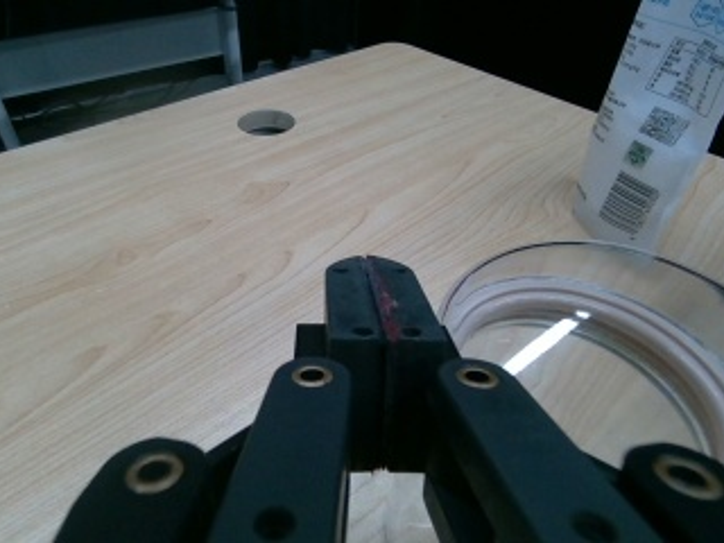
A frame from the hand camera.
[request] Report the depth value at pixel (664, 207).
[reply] 290 mm.
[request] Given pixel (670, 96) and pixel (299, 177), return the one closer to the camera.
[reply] Pixel (670, 96).
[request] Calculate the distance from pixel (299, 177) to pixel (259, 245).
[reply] 81 mm.
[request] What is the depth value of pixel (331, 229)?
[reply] 314 mm.
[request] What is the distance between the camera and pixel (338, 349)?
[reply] 81 mm.
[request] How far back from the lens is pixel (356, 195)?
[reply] 345 mm.
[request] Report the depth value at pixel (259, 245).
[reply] 297 mm.
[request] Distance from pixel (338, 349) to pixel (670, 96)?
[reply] 276 mm.
